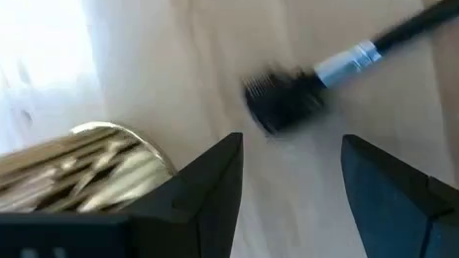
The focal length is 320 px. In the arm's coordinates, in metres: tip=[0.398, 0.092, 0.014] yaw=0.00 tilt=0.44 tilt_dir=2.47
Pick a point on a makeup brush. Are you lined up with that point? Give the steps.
Makeup brush: pixel (283, 92)
Going straight down, the gripper lands at: (301, 149)
Error right in the image ≈ -0.005 m
Error up in the image ≈ 0.020 m
Image right, in the arm's axes = (cos(yaw), sin(yaw)) = (cos(0.00), sin(0.00)) = (1.000, 0.000)
Image up, in the arm's axes = (-sin(yaw), cos(yaw)) = (0.000, 1.000)
Move = error right * image right + error up * image up = -0.005 * (1.000, 0.000) + 0.020 * (0.000, 1.000) = (-0.005, 0.020) m
Goal = tip + move = (0.398, 0.092) + (-0.005, 0.020) = (0.393, 0.112) m
Length of the move = sqrt((-0.005)^2 + 0.020^2) = 0.021 m
Lined up (within 0.02 m)? 0.021 >= 0.02, so no
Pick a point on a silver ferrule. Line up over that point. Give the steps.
Silver ferrule: pixel (347, 64)
Going straight down, the gripper lands at: (301, 149)
Error right in the image ≈ 0.016 m
Error up in the image ≈ 0.029 m
Image right, in the arm's axes = (cos(yaw), sin(yaw)) = (cos(0.00), sin(0.00)) = (1.000, 0.000)
Image up, in the arm's axes = (-sin(yaw), cos(yaw)) = (0.000, 1.000)
Move = error right * image right + error up * image up = 0.016 * (1.000, 0.000) + 0.029 * (0.000, 1.000) = (0.016, 0.029) m
Goal = tip + move = (0.398, 0.092) + (0.016, 0.029) = (0.414, 0.121) m
Length of the move = sqrt(0.016^2 + 0.029^2) = 0.033 m
Lined up before the move (within 0.02 m)? 0.033 >= 0.02, so no
